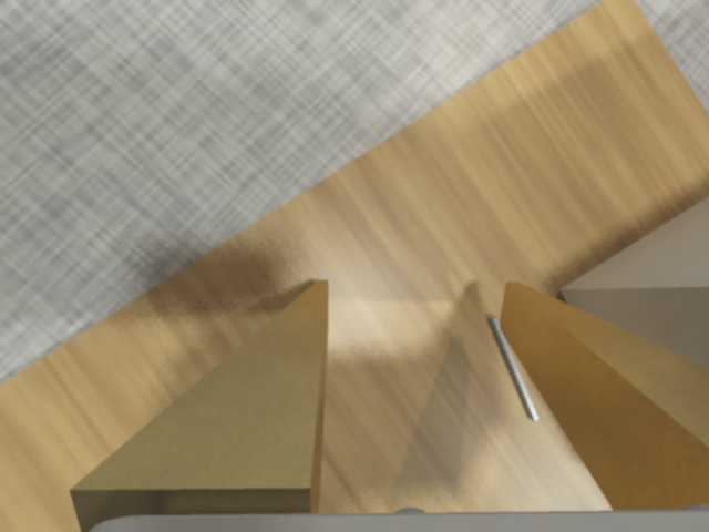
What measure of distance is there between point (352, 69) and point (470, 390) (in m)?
0.129

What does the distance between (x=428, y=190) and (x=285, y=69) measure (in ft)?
0.229

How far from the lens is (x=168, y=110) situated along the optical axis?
0.489ft

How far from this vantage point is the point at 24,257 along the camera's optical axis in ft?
0.456

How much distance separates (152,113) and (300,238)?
0.068m

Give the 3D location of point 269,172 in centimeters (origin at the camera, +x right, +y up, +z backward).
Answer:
(-3.1, 3.4, -15.3)

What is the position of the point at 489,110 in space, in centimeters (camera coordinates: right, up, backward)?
(5.3, 6.1, -16.4)

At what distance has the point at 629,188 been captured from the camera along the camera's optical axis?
170 millimetres

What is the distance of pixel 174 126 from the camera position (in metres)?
0.149

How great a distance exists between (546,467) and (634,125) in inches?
5.54

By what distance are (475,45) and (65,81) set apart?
152 mm

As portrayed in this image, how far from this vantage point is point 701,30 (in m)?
0.184

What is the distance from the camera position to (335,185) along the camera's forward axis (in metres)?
0.153

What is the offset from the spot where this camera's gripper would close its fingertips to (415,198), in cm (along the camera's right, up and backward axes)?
(0.3, 3.8, -1.9)

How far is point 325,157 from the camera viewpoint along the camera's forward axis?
0.156m

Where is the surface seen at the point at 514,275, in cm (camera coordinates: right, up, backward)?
(6.1, -0.4, -16.0)

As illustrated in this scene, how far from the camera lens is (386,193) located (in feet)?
0.510

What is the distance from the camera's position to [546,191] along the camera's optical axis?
0.165 metres

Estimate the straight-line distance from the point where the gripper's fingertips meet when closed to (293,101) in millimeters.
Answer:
87

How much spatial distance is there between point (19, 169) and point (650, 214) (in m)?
0.235

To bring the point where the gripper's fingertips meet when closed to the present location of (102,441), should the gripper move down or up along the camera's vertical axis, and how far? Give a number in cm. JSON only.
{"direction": "down", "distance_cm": 4.5}
